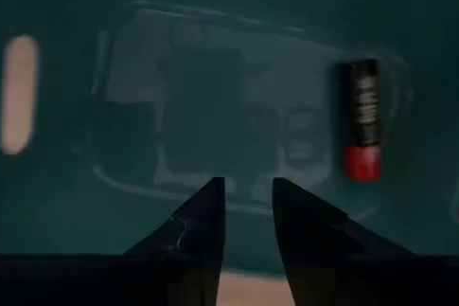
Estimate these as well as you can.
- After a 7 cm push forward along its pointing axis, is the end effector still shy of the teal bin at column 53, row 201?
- no
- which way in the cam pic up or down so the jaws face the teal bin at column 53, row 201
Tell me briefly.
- Down, in its own frame.
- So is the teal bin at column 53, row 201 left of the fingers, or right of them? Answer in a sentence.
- Pretty sure it's left.
